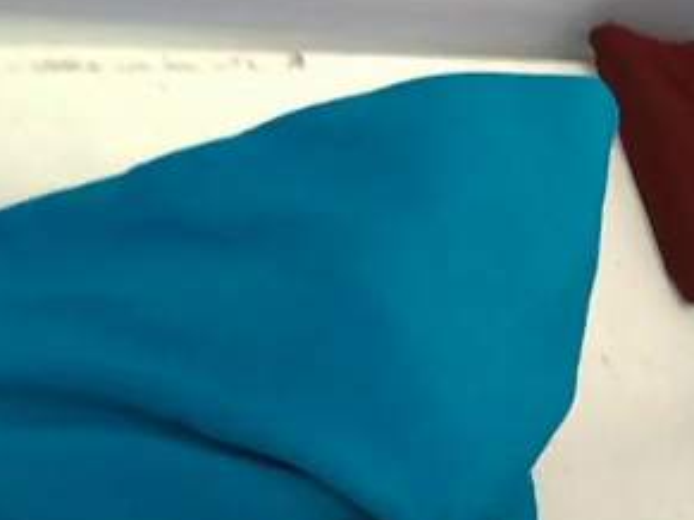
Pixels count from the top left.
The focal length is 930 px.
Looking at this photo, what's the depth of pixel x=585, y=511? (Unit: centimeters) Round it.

63

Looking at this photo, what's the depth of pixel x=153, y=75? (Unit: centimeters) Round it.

63

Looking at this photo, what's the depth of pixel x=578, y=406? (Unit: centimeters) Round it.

67

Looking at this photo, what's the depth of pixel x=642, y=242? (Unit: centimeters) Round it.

77

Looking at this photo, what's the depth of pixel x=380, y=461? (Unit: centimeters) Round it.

13

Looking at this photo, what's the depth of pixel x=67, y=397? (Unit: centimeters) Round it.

14

